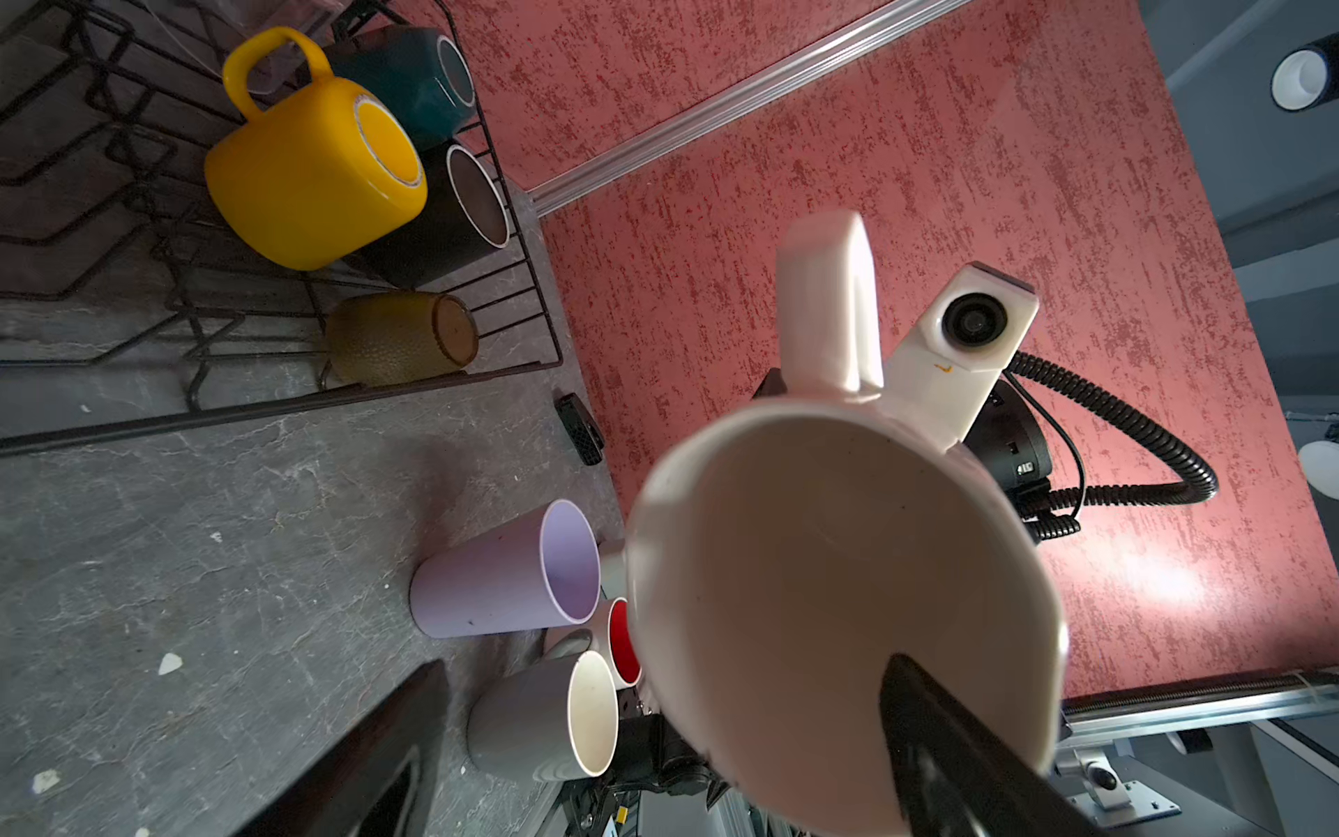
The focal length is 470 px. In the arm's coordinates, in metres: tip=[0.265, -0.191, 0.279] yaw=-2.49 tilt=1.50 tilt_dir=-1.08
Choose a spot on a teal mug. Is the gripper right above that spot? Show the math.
Teal mug: at (405, 79)
Spot straight below the gripper: (660, 688)
Gap right in the image ≈ -0.145 m
Gap up in the image ≈ 0.382 m
Image right, in the arm's axes = (cos(yaw), sin(yaw)) = (cos(-2.49), sin(-2.49)) = (-0.795, -0.606)
Image up, in the arm's axes = (-sin(yaw), cos(yaw)) = (0.606, -0.795)
Move = gap right × image right + gap up × image up = -0.145 × (-0.795, -0.606) + 0.382 × (0.606, -0.795) = (0.347, -0.216) m
New position = tip + move = (0.265, -0.191) + (0.347, -0.216) = (0.612, -0.407) m
Distance to move = √(0.347² + (-0.216)²) = 0.409 m
Lined up (within 0.02 m)? 0.409 ≥ 0.02, so no
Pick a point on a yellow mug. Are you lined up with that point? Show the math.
Yellow mug: at (304, 166)
Spot straight below the gripper: (660, 688)
Gap right in the image ≈ -0.122 m
Gap up in the image ≈ 0.256 m
Image right, in the arm's axes = (cos(yaw), sin(yaw)) = (cos(-2.49), sin(-2.49)) = (-0.795, -0.606)
Image up, in the arm's axes = (-sin(yaw), cos(yaw)) = (0.606, -0.795)
Move = gap right × image right + gap up × image up = -0.122 × (-0.795, -0.606) + 0.256 × (0.606, -0.795) = (0.252, -0.130) m
New position = tip + move = (0.265, -0.191) + (0.252, -0.130) = (0.517, -0.321) m
Distance to move = √(0.252² + (-0.130)²) = 0.284 m
Lined up (within 0.02 m)? 0.284 ≥ 0.02, so no
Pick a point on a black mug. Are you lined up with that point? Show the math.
Black mug: at (441, 217)
Spot straight below the gripper: (660, 688)
Gap right in the image ≈ -0.062 m
Gap up in the image ≈ 0.336 m
Image right, in the arm's axes = (cos(yaw), sin(yaw)) = (cos(-2.49), sin(-2.49)) = (-0.795, -0.606)
Image up, in the arm's axes = (-sin(yaw), cos(yaw)) = (0.606, -0.795)
Move = gap right × image right + gap up × image up = -0.062 × (-0.795, -0.606) + 0.336 × (0.606, -0.795) = (0.253, -0.230) m
New position = tip + move = (0.265, -0.191) + (0.253, -0.230) = (0.518, -0.421) m
Distance to move = √(0.253² + (-0.230)²) = 0.342 m
Lined up (within 0.02 m)? 0.342 ≥ 0.02, so no
